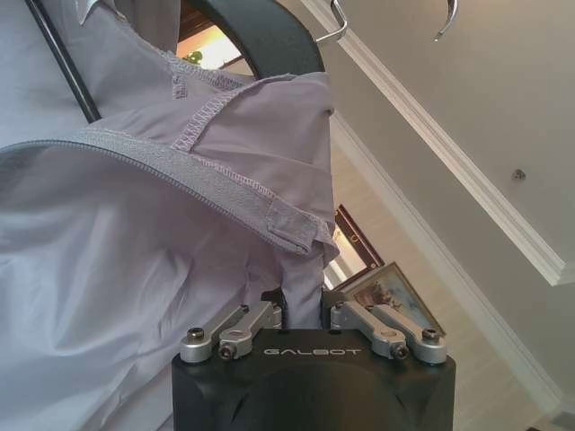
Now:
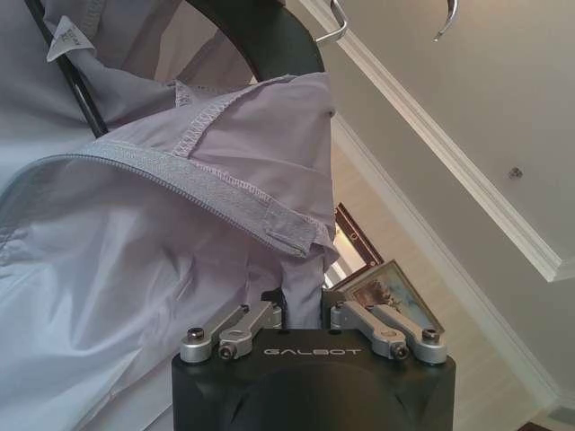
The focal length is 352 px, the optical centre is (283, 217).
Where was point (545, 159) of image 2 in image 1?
[548, 160]
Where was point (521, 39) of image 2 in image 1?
[524, 38]
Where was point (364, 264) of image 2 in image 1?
[364, 266]
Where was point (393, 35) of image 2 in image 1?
[394, 34]
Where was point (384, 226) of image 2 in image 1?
[385, 228]
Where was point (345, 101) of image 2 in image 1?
[345, 101]
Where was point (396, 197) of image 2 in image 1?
[397, 199]
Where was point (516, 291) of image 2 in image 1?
[518, 294]
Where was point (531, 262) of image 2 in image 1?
[533, 265]
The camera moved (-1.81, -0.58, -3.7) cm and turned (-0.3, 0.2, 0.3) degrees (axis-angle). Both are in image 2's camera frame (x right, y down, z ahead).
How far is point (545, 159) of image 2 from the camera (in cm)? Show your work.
Match in image 1: (548, 160)
Lens distortion: small
Without the rotation = (548, 160) rotated by (0.3, -0.2, -0.3) degrees = (546, 157)
Shift in y = 157 - 159 = -2 px, too small to triangulate
Depth ≈ 209.1 cm
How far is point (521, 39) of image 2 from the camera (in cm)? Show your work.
Match in image 1: (524, 38)
Lens distortion: small
Without the rotation = (524, 38) rotated by (0.3, -0.2, -0.3) degrees = (522, 35)
Shift in y = 35 - 39 = -4 px, too small to triangulate
Depth ≈ 182.6 cm
